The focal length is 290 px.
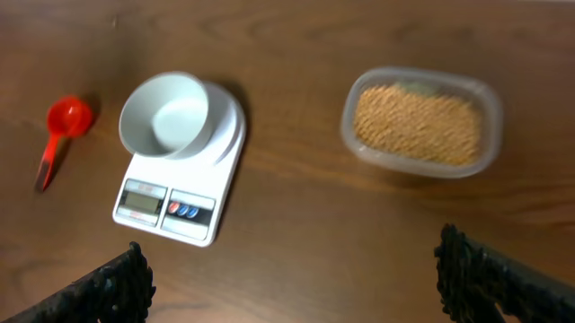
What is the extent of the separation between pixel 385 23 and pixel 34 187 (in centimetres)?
61.5

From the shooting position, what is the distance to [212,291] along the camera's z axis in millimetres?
361

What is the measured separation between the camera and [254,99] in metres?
0.450

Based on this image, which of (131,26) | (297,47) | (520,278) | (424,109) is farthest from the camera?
(131,26)

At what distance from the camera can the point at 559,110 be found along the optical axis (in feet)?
1.221

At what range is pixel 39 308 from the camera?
6.3 cm

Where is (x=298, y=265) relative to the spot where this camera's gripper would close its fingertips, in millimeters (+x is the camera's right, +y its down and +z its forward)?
(17, 94, 261)

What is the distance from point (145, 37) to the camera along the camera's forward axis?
1.755 ft

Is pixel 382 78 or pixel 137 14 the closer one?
pixel 382 78

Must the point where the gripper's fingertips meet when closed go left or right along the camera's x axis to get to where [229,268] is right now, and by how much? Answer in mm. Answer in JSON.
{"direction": "left", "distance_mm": 69}

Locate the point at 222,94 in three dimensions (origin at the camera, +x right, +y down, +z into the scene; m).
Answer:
(-0.089, -0.093, 0.415)

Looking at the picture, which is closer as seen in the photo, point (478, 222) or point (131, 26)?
point (478, 222)

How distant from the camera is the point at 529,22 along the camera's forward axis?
42.3 centimetres

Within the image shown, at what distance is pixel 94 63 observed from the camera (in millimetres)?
532

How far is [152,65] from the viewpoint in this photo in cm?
50.7

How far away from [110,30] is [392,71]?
53.0 cm

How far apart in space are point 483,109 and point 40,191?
62.5cm

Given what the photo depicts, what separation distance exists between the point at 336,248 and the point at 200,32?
0.428 meters

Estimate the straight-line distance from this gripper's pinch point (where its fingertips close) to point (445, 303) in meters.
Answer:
0.050

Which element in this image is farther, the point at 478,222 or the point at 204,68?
the point at 204,68

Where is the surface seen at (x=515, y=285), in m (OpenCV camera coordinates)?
(0.050, 0.027, 0.063)

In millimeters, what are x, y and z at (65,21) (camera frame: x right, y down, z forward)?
(-448, -284, 588)

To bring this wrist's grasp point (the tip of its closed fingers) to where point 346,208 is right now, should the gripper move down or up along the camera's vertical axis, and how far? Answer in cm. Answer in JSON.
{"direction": "down", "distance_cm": 2.7}

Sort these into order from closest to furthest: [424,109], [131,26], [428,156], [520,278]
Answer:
[520,278]
[428,156]
[424,109]
[131,26]

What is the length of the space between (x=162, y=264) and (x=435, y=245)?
13.50 inches

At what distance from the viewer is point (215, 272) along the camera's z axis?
1.207 ft
